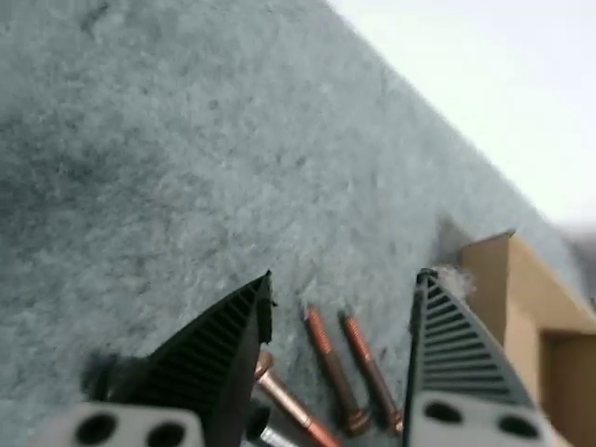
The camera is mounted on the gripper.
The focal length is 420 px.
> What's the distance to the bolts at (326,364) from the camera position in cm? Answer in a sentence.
Along the camera's viewing axis, the bolts at (326,364) are 23.5 cm out.
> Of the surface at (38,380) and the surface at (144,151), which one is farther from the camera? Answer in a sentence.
Between the surface at (144,151) and the surface at (38,380), the greater distance from the camera belongs to the surface at (144,151).
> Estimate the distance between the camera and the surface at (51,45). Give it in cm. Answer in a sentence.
The photo places the surface at (51,45) at a depth of 21.3 cm.
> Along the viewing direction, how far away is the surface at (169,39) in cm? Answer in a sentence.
The z-distance from the camera to the surface at (169,39) is 26.3 cm.
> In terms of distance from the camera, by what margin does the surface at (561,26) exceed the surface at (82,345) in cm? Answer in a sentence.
The distance from the camera to the surface at (561,26) exceeds that to the surface at (82,345) by 20.9 cm.
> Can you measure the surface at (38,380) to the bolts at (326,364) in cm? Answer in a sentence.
The 3D distance between the surface at (38,380) and the bolts at (326,364) comes to 13.8 cm.
